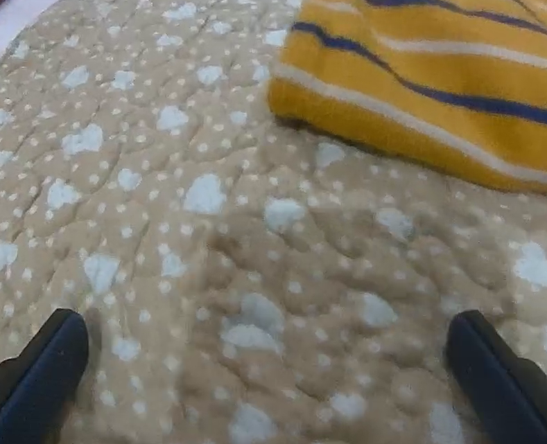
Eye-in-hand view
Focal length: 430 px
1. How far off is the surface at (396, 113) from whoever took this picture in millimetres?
138
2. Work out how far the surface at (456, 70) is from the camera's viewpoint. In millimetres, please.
141
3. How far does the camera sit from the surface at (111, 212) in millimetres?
136
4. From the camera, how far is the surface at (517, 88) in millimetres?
129
